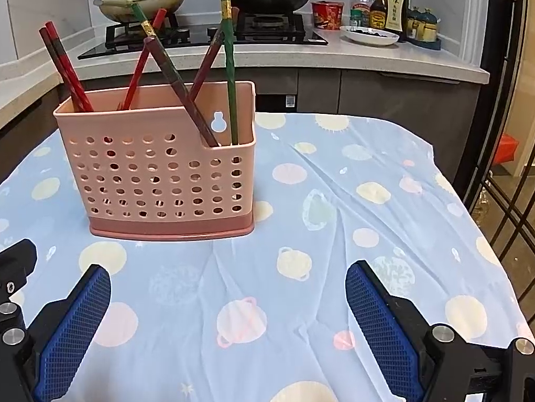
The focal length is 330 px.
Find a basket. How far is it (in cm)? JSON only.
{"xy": [147, 175], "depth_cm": 29.3}
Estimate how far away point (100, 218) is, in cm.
33.2
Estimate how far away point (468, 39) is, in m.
0.792
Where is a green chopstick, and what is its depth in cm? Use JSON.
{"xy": [231, 97], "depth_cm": 29.1}
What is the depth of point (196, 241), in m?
0.334
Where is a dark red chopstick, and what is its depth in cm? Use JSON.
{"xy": [162, 11], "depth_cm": 28.0}
